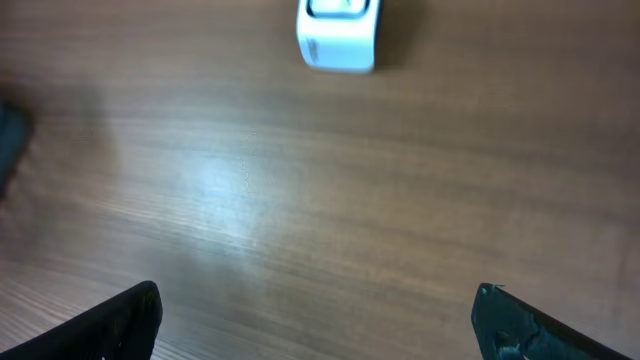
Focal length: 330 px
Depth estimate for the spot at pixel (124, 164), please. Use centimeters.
44.9

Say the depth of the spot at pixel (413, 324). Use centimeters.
31.0

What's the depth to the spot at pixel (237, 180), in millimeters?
399

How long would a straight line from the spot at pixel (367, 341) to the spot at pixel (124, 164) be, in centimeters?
38.8

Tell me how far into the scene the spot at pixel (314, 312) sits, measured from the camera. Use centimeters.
33.4

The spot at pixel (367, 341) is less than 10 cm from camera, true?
No.

